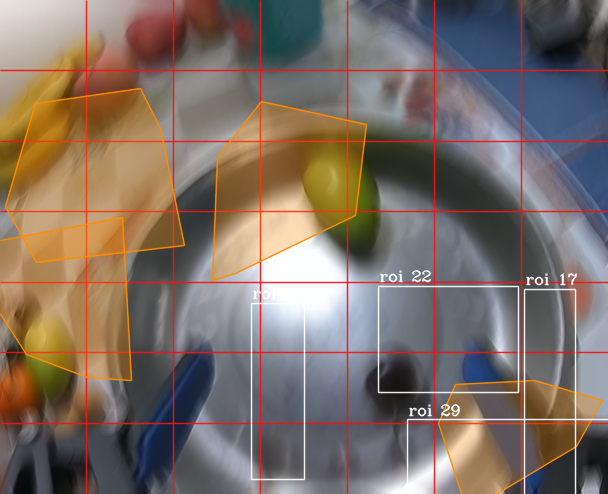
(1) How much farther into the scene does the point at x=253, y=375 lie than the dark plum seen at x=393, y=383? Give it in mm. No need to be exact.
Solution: 30 mm
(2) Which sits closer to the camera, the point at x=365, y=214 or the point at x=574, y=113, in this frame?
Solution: the point at x=365, y=214
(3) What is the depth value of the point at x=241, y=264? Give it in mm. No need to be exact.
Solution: 188 mm
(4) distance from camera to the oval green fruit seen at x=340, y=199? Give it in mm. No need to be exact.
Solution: 162 mm
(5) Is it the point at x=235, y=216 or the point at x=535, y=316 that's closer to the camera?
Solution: the point at x=535, y=316
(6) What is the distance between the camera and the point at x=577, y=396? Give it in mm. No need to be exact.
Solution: 122 mm
